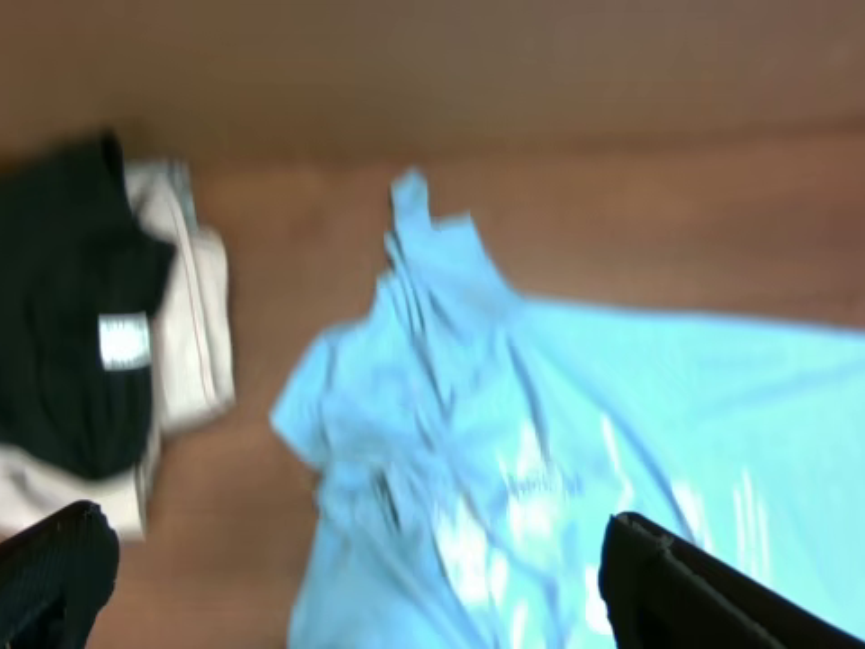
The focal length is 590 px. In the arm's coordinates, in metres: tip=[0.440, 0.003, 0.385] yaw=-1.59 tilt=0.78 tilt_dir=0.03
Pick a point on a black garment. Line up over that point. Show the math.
Black garment: at (40, 260)
Spot straight below the gripper: (378, 525)
Error right in the picture ≈ -0.231 m
Error up in the picture ≈ 0.173 m
Picture right, in the arm's axes = (cos(yaw), sin(yaw)) = (cos(-1.59), sin(-1.59)) = (-0.019, -1.000)
Picture up, in the arm's axes = (-sin(yaw), cos(yaw)) = (1.000, -0.019)
Move = error right × picture right + error up × picture up = -0.231 × (-0.019, -1.000) + 0.173 × (1.000, -0.019) = (0.177, 0.228) m
New position = tip + move = (0.440, 0.003) + (0.177, 0.228) = (0.617, 0.231) m
Distance to move = √(0.177² + 0.228²) = 0.289 m
Lined up already (within 0.02 m)? 0.289 ≥ 0.02, so no
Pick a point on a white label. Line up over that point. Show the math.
White label: at (125, 330)
Spot straight below the gripper: (378, 525)
Error right in the picture ≈ -0.169 m
Error up in the picture ≈ 0.125 m
Picture right, in the arm's axes = (cos(yaw), sin(yaw)) = (cos(-1.59), sin(-1.59)) = (-0.019, -1.000)
Picture up, in the arm's axes = (-sin(yaw), cos(yaw)) = (1.000, -0.019)
Move = error right × picture right + error up × picture up = -0.169 × (-0.019, -1.000) + 0.125 × (1.000, -0.019) = (0.128, 0.167) m
New position = tip + move = (0.440, 0.003) + (0.128, 0.167) = (0.568, 0.170) m
Distance to move = √(0.128² + 0.167²) = 0.210 m
Lined up already (within 0.02 m)? 0.210 ≥ 0.02, so no
